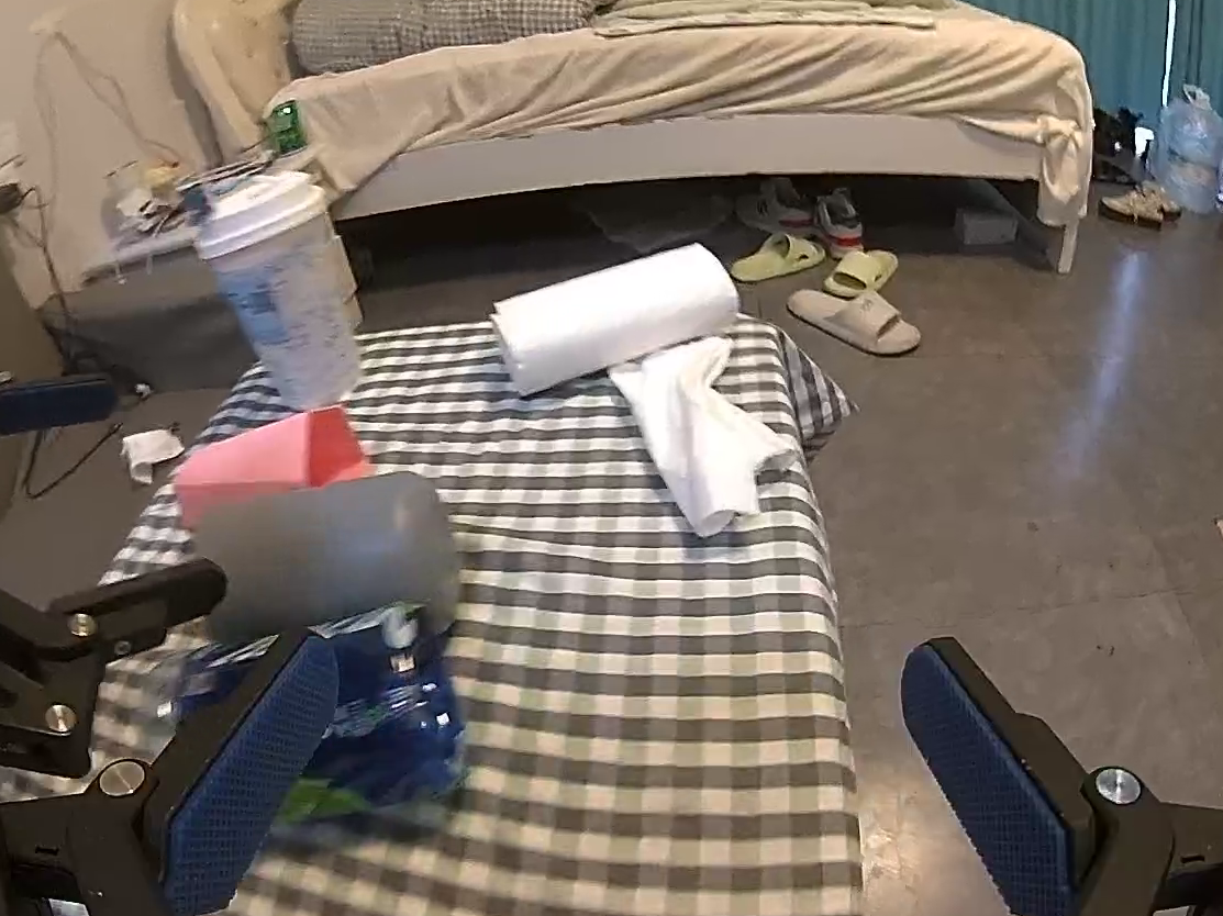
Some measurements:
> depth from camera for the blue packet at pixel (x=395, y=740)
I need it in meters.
0.183
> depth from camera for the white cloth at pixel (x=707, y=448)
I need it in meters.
0.302
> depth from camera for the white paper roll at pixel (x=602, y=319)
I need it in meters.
0.377
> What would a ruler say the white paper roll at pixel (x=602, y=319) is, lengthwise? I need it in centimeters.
13.8
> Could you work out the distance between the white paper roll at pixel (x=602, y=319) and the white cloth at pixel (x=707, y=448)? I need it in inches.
4.5
